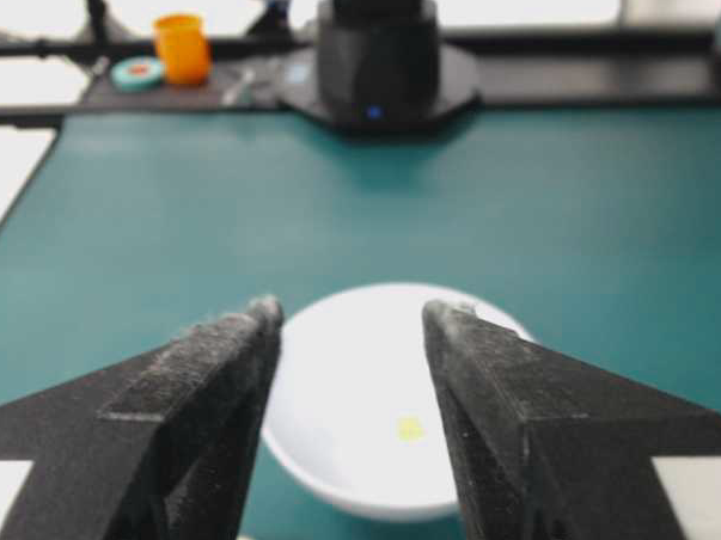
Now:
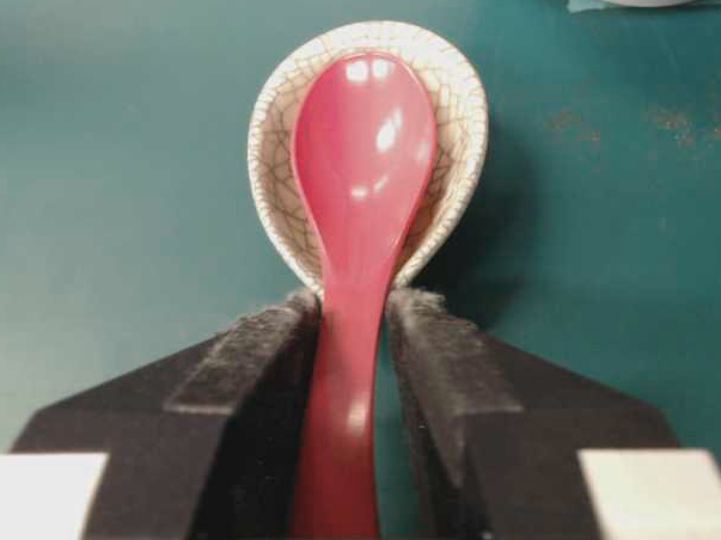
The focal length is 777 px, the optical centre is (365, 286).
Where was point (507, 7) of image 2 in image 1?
[313, 505]
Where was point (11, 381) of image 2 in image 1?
out of view
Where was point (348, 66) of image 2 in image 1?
out of view
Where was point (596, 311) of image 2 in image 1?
out of view
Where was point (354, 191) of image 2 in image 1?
out of view
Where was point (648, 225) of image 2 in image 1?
out of view
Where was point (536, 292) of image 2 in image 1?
out of view
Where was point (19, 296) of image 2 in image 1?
out of view
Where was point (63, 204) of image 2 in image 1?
out of view
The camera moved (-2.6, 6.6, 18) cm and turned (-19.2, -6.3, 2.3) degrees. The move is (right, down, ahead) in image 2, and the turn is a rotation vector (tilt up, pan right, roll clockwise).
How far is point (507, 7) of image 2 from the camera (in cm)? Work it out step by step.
In image 1: (313, 505)
Lens distortion: small
With the camera's turn undone = (313, 505) rotated by (19.2, 6.3, -2.3) degrees = (403, 239)
Parallax in y = 239 - 7 = 232 px
Pixels from centre = 239 - 286 = -47 px
Depth = (focal length * move down - pixels from centre * move ahead) / parallax = (777 * 6.6 - (-47) * 18) / 232 = (5128.2 - (-846)) / 232 = 5974.2 / 232 = 25.8 cm
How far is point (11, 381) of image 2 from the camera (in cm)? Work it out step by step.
In image 1: out of view, so can't triangulate
Depth by eye ~ 20.9 cm
